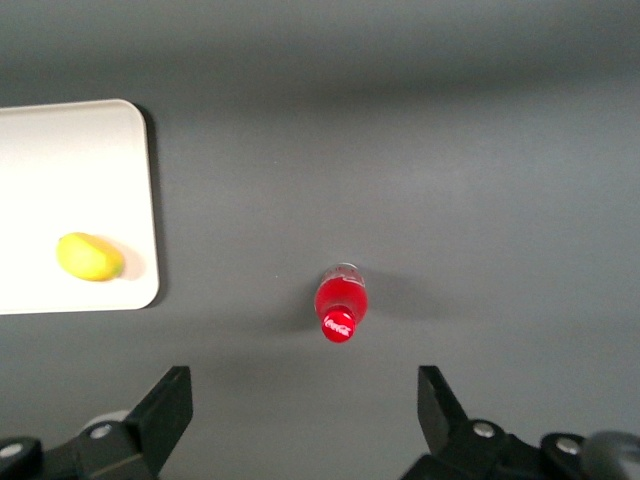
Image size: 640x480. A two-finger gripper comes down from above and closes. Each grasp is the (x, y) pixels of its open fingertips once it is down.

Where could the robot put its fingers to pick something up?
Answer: [[72, 230], [116, 283]]

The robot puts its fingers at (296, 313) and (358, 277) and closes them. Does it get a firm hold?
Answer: No

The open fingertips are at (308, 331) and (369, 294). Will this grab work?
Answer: Yes

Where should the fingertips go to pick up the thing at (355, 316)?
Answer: [[306, 308], [373, 310]]

